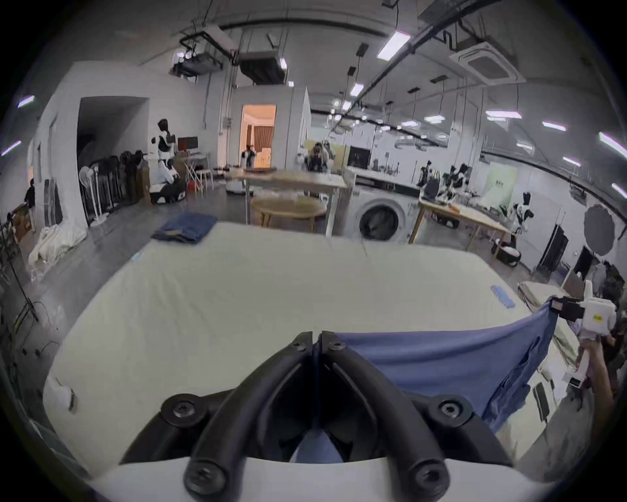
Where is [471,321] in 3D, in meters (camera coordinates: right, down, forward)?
(0.593, 0.264, 0.500)

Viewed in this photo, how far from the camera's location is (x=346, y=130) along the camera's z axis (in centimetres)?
654.4

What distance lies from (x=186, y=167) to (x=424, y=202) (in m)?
4.48

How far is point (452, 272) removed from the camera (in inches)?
31.15

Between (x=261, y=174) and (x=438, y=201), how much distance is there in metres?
1.77

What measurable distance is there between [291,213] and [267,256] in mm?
933

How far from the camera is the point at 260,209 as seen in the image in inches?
62.20

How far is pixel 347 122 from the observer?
6367mm

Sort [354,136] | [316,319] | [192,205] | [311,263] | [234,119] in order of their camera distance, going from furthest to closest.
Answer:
[354,136] > [234,119] > [192,205] > [311,263] > [316,319]

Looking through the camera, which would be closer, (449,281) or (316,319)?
(316,319)

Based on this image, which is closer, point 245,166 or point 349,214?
point 349,214

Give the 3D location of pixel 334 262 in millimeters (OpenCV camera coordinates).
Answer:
(83, 45, 739)

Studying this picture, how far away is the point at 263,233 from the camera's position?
869mm

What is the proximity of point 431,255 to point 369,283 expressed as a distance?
547mm

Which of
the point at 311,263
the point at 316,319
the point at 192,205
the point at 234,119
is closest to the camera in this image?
the point at 316,319

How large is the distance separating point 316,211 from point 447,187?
175.47 inches

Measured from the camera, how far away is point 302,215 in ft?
5.12

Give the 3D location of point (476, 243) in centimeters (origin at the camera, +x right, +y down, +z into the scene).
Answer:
(366.2, -17.5, 312.7)

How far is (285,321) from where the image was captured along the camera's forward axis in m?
0.46

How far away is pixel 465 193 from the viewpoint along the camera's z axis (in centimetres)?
324.7

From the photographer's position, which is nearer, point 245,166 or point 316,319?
point 316,319

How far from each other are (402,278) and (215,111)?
6.33m

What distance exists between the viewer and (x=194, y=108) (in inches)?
141.66
